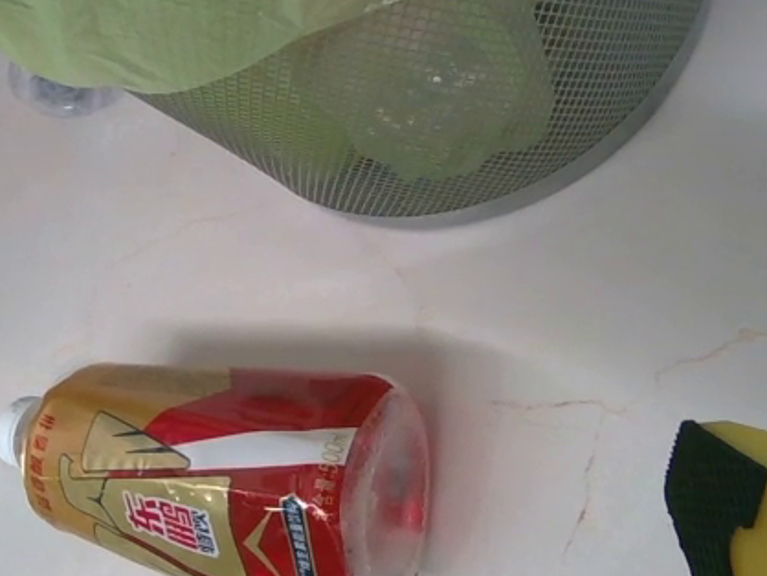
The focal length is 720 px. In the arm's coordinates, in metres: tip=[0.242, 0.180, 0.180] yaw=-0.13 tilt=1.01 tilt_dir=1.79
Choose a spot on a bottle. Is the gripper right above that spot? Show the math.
Bottle: at (270, 488)
Where the gripper would land: (568, 510)
Error right in the image ≈ -0.068 m
Error up in the image ≈ 0.004 m
Image right, in the arm's axes = (cos(yaw), sin(yaw)) = (cos(-0.13), sin(-0.13)) = (0.992, -0.130)
Image up, in the arm's axes = (-sin(yaw), cos(yaw)) = (0.130, 0.992)
Move = error right × image right + error up × image up = -0.068 × (0.992, -0.130) + 0.004 × (0.130, 0.992) = (-0.067, 0.013) m
New position = tip + move = (0.242, 0.180) + (-0.067, 0.013) = (0.175, 0.193) m
Distance to move = √((-0.067)² + 0.013²) = 0.068 m
Lined up (within 0.02 m)? 0.068 ≥ 0.02, so no
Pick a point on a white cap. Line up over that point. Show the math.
White cap: at (10, 424)
Where the gripper would land: (568, 510)
Error right in the image ≈ -0.210 m
Error up in the image ≈ 0.034 m
Image right, in the arm's axes = (cos(yaw), sin(yaw)) = (cos(-0.13), sin(-0.13)) = (0.992, -0.130)
Image up, in the arm's axes = (-sin(yaw), cos(yaw)) = (0.130, 0.992)
Move = error right × image right + error up × image up = -0.210 × (0.992, -0.130) + 0.034 × (0.130, 0.992) = (-0.204, 0.061) m
New position = tip + move = (0.242, 0.180) + (-0.204, 0.061) = (0.038, 0.241) m
Distance to move = √((-0.204)² + 0.061²) = 0.213 m
Lined up before the move (within 0.02 m)? 0.213 ≥ 0.02, so no
